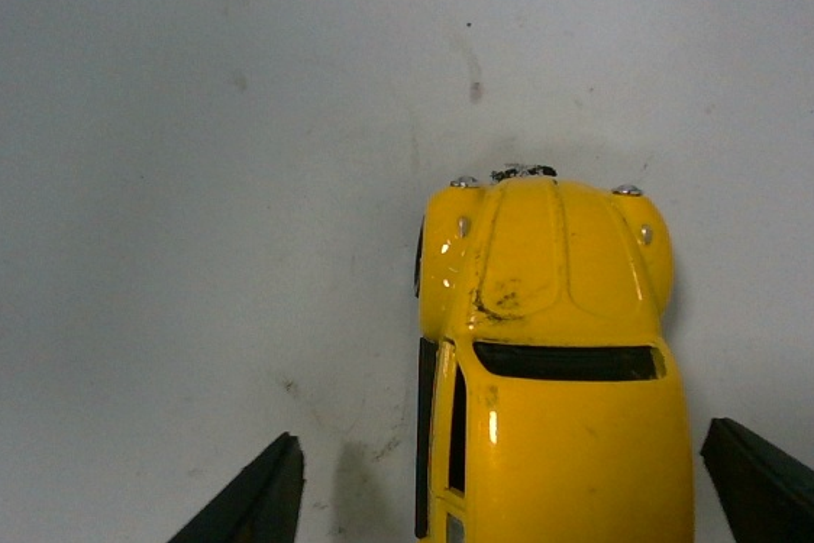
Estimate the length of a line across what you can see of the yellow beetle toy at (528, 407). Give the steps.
Actual size ≈ 4.8 cm
Edges: (417, 407), (686, 408)
Size in pixels = sqrt((686 - 417)^2 + (408 - 407)^2) = 269 px
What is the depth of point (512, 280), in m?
0.097
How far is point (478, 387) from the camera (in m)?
0.088
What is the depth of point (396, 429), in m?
0.123
